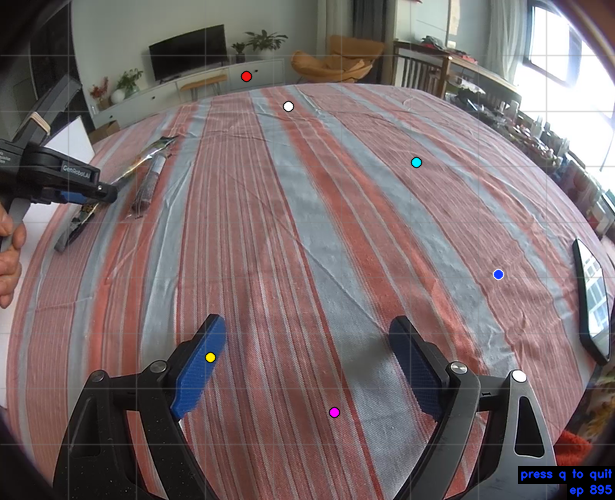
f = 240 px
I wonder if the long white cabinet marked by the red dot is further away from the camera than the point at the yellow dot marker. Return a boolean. true
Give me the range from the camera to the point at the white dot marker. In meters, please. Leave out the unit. 0.342
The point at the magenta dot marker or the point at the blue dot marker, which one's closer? point at the magenta dot marker
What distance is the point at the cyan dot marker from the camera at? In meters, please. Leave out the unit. 0.225
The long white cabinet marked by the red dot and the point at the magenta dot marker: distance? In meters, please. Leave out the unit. 2.832
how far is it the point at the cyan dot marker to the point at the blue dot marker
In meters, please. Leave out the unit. 0.150
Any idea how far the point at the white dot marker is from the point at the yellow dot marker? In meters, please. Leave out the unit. 0.385
